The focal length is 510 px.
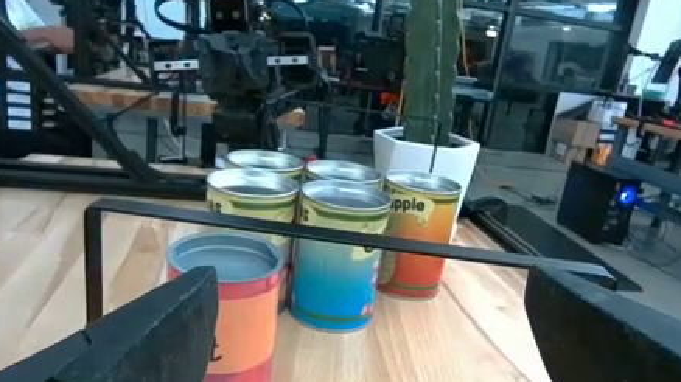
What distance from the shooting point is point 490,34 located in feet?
16.61

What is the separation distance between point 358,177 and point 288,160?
0.07 meters

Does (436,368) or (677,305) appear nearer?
(436,368)

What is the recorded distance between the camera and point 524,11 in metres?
5.02

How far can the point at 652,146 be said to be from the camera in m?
3.86

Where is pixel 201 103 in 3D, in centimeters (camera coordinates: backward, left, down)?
(-167.2, 45.7, -28.7)

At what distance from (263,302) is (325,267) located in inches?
4.26

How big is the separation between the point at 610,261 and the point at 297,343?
3.22m

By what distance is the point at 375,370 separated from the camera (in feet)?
1.27

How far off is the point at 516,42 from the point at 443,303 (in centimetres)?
509.8

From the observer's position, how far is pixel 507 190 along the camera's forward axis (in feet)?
13.70

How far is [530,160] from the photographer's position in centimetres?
521.8

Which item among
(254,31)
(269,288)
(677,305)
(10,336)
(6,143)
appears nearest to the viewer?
(269,288)

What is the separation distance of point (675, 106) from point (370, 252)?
13.254 ft

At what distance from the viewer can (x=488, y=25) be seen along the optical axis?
5.04 m

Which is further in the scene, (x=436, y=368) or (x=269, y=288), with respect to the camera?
(x=436, y=368)

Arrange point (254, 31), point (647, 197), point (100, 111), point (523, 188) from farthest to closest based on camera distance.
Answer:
point (523, 188)
point (647, 197)
point (100, 111)
point (254, 31)

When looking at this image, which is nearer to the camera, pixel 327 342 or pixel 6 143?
pixel 327 342

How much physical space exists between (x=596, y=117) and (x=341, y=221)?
17.835 ft

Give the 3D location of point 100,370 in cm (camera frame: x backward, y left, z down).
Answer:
(-6.3, 3.0, 2.3)

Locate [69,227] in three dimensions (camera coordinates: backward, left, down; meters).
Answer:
(-0.579, 0.313, 0.042)

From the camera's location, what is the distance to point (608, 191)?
3410 millimetres

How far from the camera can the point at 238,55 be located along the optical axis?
525 millimetres
